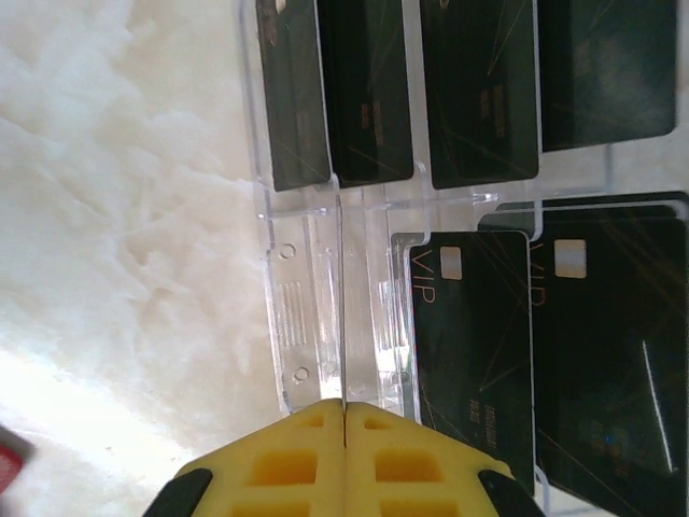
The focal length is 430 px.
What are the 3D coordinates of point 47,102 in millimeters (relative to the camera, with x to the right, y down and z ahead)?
(-127, -68, 179)

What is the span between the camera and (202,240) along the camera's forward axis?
19.6 cm

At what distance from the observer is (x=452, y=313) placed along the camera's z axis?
144 mm

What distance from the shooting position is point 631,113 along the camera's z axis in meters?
0.109

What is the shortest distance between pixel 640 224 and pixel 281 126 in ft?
0.439

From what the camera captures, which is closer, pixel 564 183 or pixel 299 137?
pixel 299 137

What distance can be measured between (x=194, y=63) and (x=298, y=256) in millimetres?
98

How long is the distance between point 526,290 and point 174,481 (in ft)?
0.331

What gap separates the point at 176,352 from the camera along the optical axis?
0.200m

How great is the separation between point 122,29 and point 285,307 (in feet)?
0.464

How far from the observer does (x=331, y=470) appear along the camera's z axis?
64 mm

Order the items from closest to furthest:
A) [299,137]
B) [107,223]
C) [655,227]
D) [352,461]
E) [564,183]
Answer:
[352,461] → [655,227] → [299,137] → [107,223] → [564,183]

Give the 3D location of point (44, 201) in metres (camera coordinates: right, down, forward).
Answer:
(-0.131, -0.027, 0.183)

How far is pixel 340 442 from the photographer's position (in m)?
0.072

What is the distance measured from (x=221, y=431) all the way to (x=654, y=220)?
19.6cm

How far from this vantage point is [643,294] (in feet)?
0.351

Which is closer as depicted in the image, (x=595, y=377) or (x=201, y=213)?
(x=595, y=377)

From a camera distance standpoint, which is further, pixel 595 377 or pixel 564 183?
pixel 564 183

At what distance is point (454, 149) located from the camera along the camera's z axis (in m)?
0.138

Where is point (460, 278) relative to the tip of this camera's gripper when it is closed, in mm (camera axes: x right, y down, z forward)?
(37, -30, 46)

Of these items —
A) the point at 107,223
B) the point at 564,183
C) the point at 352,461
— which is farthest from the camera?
the point at 564,183

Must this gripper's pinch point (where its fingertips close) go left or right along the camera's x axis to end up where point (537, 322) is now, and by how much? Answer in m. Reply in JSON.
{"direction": "right", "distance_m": 0.058}

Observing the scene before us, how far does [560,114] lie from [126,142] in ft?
0.562

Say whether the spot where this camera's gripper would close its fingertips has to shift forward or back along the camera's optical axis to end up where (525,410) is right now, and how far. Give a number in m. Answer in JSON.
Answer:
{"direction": "forward", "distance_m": 0.034}

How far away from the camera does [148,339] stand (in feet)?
0.647

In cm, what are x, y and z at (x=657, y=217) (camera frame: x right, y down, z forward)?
(7.7, -1.1, 10.4)

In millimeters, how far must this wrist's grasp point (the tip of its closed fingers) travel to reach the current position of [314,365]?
120
